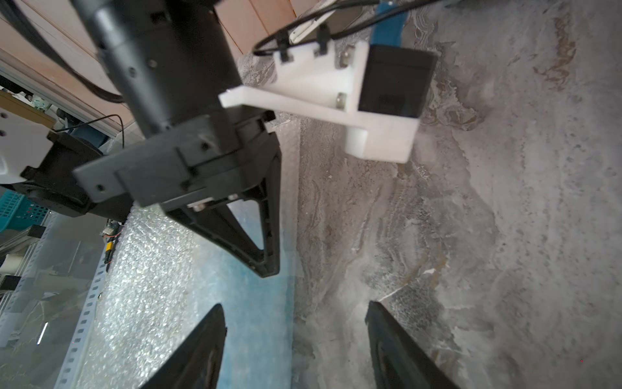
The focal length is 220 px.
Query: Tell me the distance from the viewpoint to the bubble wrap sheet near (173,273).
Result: 27.7 cm.
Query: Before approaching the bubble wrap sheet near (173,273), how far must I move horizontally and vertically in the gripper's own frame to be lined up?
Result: 16.1 cm left, then 12.3 cm down.
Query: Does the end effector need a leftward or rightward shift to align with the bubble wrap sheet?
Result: Left.
